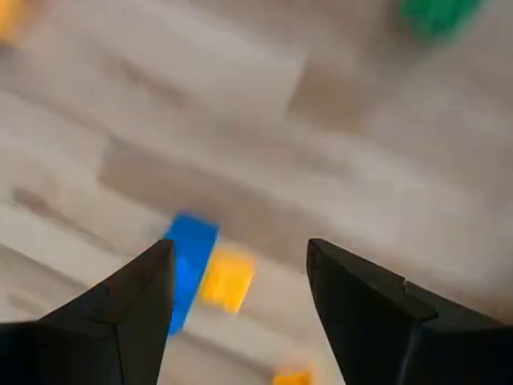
**Is the separation between the blue block @ (187, 268) and the tool tip below 4 centimetres?
(A) No (B) Yes**
(A)

